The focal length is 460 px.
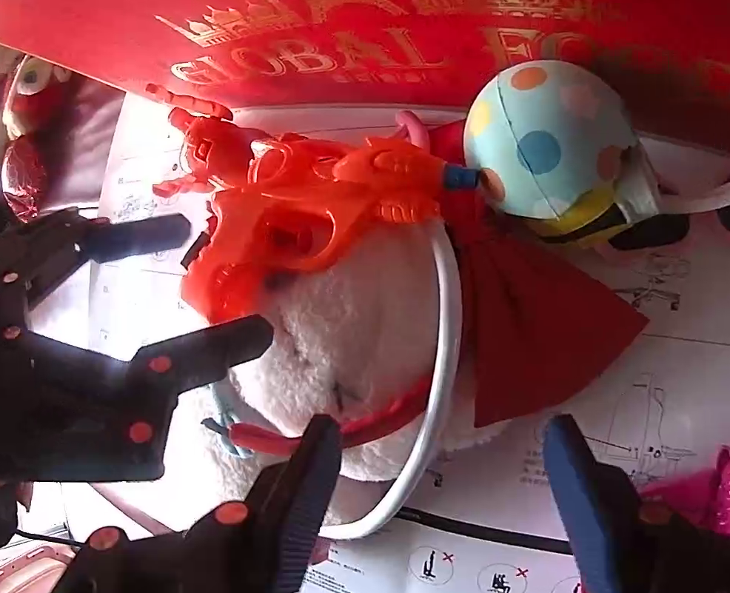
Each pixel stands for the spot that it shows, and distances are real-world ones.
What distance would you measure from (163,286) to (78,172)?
262 millimetres

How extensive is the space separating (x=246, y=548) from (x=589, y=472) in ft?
0.244

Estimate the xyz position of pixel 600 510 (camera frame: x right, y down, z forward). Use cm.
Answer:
(4.6, 4.3, 7.5)

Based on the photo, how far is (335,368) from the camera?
0.605 ft

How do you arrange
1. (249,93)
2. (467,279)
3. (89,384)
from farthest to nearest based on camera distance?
(249,93) → (467,279) → (89,384)

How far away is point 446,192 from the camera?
0.184 metres

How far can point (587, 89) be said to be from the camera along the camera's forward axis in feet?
0.489

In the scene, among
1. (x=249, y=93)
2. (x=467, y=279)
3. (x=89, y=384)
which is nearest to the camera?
(x=89, y=384)

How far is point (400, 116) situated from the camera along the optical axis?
24.7 cm

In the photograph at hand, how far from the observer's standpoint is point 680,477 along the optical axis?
183 millimetres

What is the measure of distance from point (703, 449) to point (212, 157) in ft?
1.047

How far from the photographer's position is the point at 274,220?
19.4cm

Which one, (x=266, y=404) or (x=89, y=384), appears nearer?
(x=89, y=384)

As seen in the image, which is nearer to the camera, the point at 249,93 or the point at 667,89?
the point at 667,89

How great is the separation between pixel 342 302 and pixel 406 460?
0.253ft

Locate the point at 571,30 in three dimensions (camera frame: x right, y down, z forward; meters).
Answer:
(0.074, -0.102, 0.139)

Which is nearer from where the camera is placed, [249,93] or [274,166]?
[274,166]

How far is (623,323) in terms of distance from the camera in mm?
181

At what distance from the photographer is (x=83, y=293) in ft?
1.440

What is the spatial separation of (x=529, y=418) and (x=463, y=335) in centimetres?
7.8

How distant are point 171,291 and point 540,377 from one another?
0.309 metres

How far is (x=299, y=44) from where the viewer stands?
20.3 cm

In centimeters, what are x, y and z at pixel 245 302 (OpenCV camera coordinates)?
(-5.2, 0.2, 19.5)
